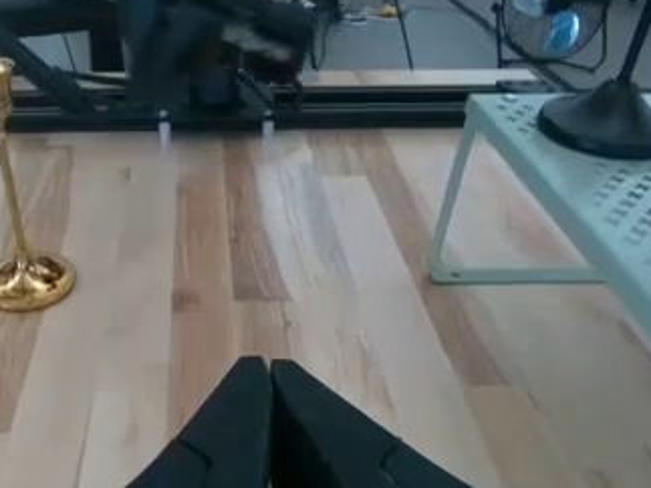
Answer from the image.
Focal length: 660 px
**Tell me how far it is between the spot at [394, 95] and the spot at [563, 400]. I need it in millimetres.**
438 mm

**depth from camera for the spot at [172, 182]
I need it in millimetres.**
587 mm

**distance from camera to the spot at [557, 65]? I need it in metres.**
3.472 m

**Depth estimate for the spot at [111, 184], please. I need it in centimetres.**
57.4 cm

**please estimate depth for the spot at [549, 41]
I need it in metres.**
3.387 m

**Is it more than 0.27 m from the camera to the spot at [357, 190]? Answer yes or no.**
Yes

